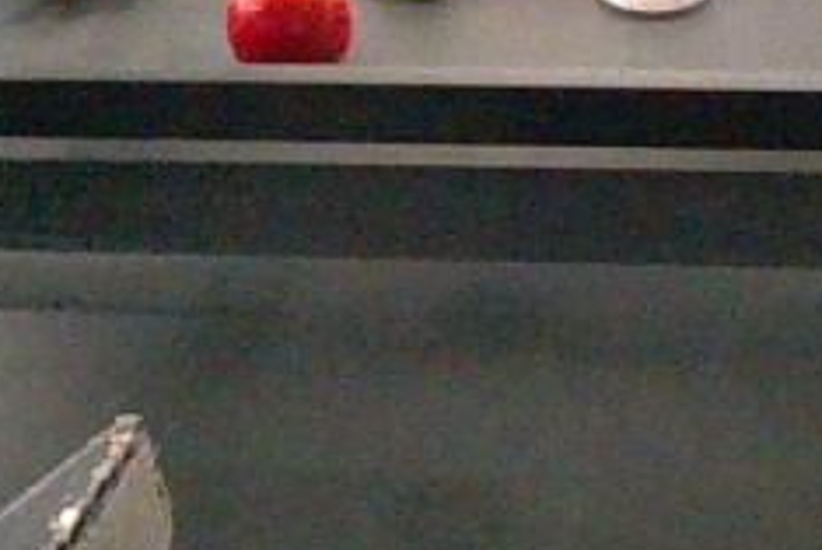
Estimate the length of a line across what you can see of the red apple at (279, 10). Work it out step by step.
Real span ~ 9.1 cm
Edge pixels: (229, 10), (351, 10)
Span in pixels = 351 - 229 = 122 px
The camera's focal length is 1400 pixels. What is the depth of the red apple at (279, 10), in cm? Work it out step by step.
Depth = focal length * real span / span in pixels = 1400 * 9.1 / 122 = 104.4 cm
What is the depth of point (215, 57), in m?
1.10
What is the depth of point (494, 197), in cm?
83.8
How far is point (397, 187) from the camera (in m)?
0.84
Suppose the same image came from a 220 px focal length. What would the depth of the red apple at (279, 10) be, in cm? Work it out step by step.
Depth = focal length * real span / span in pixels = 220 * 9.1 / 122 = 16.4 cm
